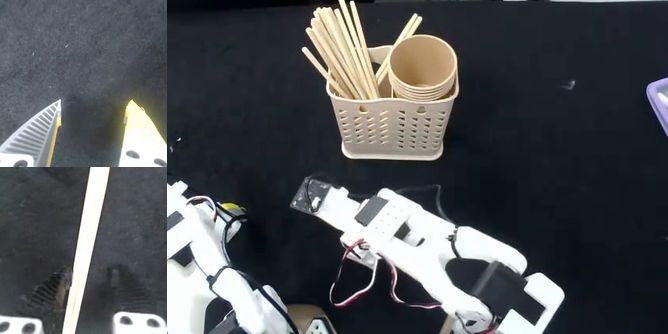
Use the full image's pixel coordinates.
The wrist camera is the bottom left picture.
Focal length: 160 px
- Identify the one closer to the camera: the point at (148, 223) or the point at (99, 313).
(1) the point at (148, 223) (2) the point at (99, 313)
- 1
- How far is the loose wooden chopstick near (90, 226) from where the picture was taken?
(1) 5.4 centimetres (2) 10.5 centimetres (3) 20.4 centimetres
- 2
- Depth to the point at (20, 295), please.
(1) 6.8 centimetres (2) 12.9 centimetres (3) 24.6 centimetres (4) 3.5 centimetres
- 2
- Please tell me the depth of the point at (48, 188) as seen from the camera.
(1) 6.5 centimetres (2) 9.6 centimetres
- 2
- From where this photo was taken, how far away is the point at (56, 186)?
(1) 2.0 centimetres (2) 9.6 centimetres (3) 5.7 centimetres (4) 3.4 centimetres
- 2
